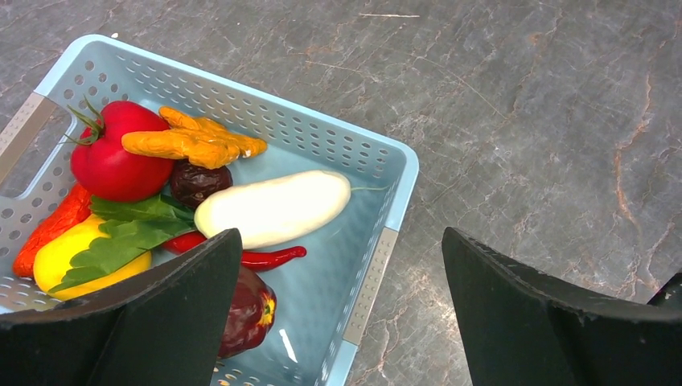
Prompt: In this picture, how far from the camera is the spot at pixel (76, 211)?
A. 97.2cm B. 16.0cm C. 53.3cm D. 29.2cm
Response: D

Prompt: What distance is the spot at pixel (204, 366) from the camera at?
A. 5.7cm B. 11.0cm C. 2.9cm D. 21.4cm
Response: B

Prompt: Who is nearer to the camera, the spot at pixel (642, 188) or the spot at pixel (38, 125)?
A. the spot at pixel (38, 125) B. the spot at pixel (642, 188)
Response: A

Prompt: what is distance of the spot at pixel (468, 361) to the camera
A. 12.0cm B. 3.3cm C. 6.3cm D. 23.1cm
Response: A

